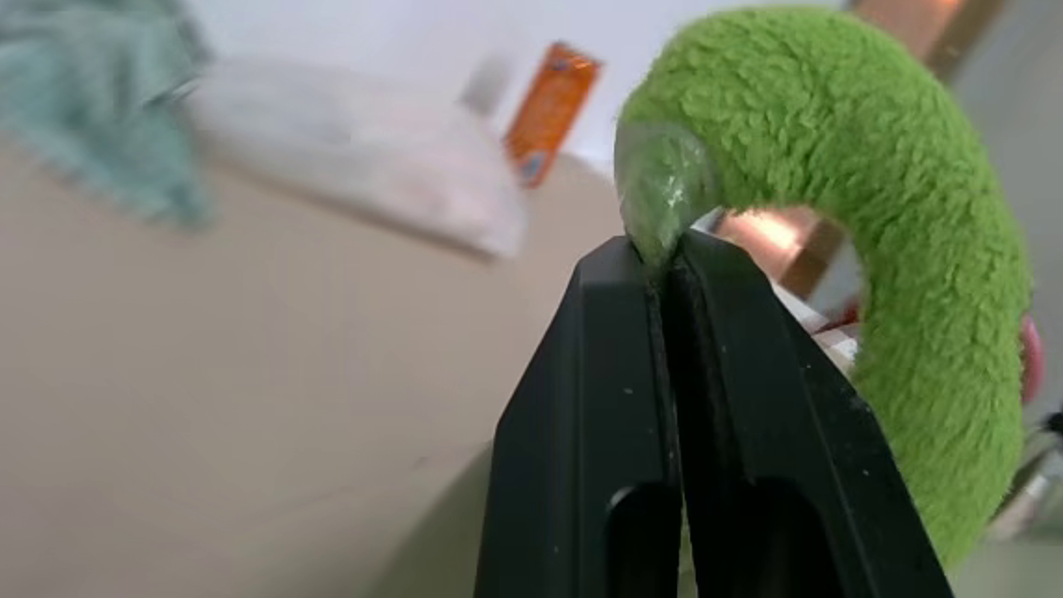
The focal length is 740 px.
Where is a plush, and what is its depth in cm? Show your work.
Pixel: (885, 236)
Edge pixels: (669, 45), (1021, 404)
Span in the image = √((1021 − 669)² + (404 − 45)²) = 503 px
Real span ≈ 6.6 cm
Distance = focal length × real span / span in the image = 740 × 6.6 / 503 = 9.7 cm
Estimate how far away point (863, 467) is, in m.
0.06
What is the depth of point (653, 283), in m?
0.09
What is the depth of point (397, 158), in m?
0.51
